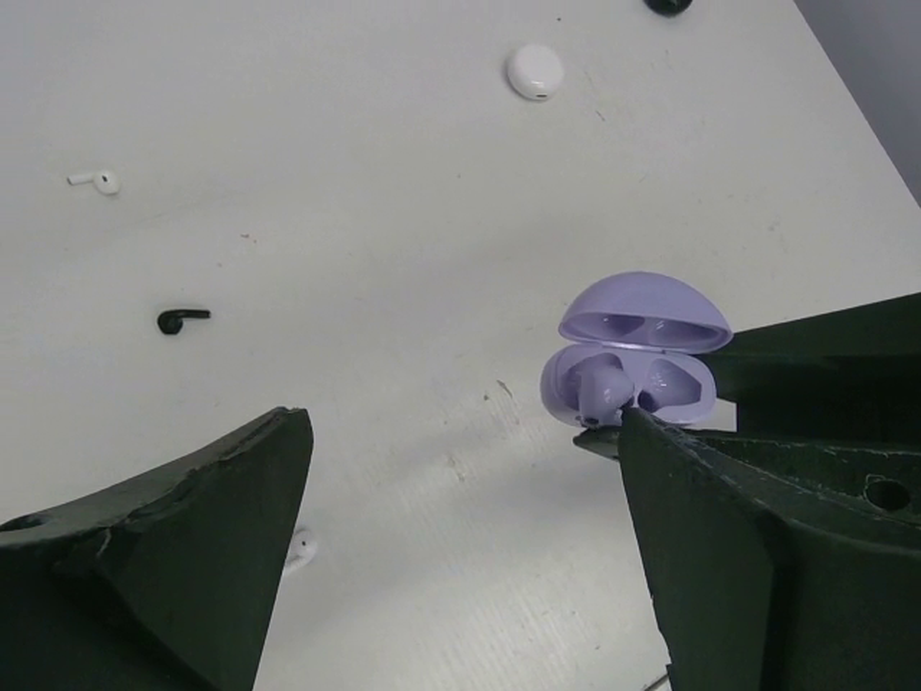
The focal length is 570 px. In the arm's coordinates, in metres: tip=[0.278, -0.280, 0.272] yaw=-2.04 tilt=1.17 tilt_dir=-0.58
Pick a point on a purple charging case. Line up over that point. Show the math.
Purple charging case: at (638, 324)
Spot straight below the gripper: (371, 476)
Gap right in the image ≈ 0.045 m
Gap up in the image ≈ 0.025 m
Image right, in the arm's axes = (cos(yaw), sin(yaw)) = (cos(-2.04), sin(-2.04)) = (-0.452, -0.892)
Image up, in the arm's axes = (-sin(yaw), cos(yaw)) = (0.892, -0.452)
Move = gap right · image right + gap up · image up = 0.045 · (-0.452, -0.892) + 0.025 · (0.892, -0.452) = (0.002, -0.051) m
New position = tip + move = (0.278, -0.280) + (0.002, -0.051) = (0.280, -0.331) m
Length of the move = √(0.002² + (-0.051)²) = 0.051 m
Lined up already (within 0.02 m)? 0.051 ≥ 0.02, so no
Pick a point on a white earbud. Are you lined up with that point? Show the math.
White earbud: at (104, 180)
Spot straight below the gripper: (371, 476)
Gap right in the image ≈ -0.193 m
Gap up in the image ≈ 0.193 m
Image right, in the arm's axes = (cos(yaw), sin(yaw)) = (cos(-2.04), sin(-2.04)) = (-0.452, -0.892)
Image up, in the arm's axes = (-sin(yaw), cos(yaw)) = (0.892, -0.452)
Move = gap right · image right + gap up · image up = -0.193 · (-0.452, -0.892) + 0.193 · (0.892, -0.452) = (0.259, 0.085) m
New position = tip + move = (0.278, -0.280) + (0.259, 0.085) = (0.537, -0.195) m
Length of the move = √(0.259² + 0.085²) = 0.273 m
Lined up (within 0.02 m)? 0.273 ≥ 0.02, so no
